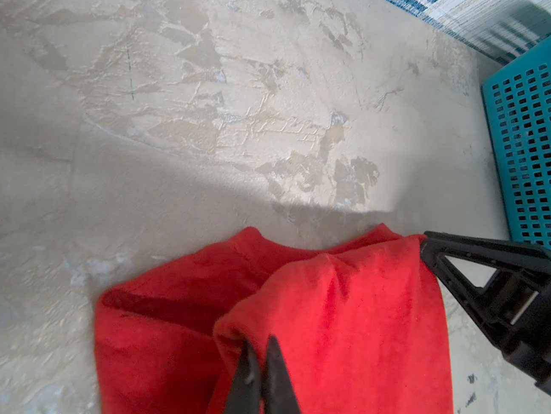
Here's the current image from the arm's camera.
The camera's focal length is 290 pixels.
**how far away is the spot at pixel (459, 165) from the camera in this shot
I need it in centimeters. Roughly is fine. Number only.**
37

**Distance, the spot at pixel (525, 327) to the spot at pixel (459, 165) (centimeters)? Roughly is fine. Number only.**
22

**What is the Euclidean distance between the spot at pixel (387, 340) and the spot at pixel (424, 409) (centimeters)? Roughly is fine. Number only.**
6

